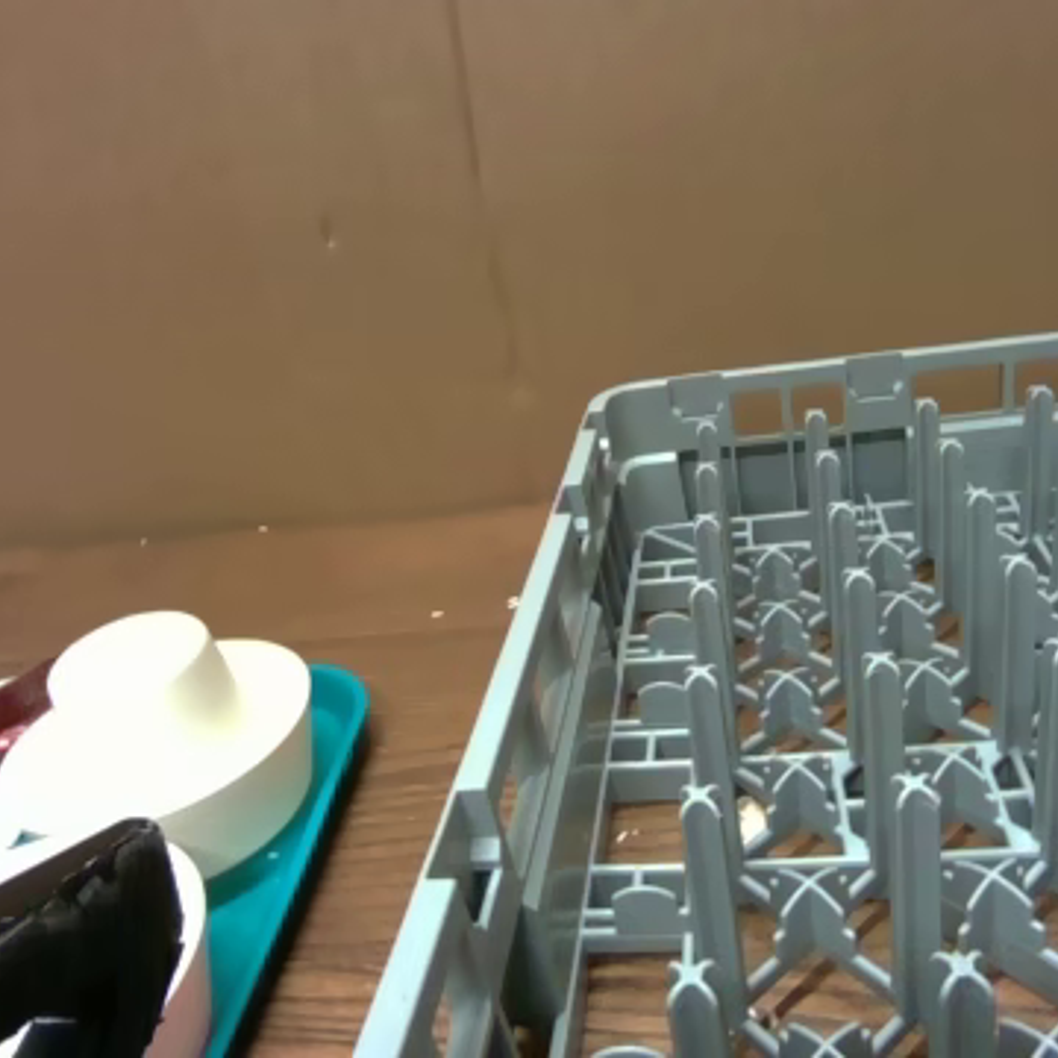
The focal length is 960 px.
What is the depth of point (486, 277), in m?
0.591
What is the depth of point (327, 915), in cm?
34.3
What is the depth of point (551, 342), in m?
0.606
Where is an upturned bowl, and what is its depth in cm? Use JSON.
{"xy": [166, 747], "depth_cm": 34.0}
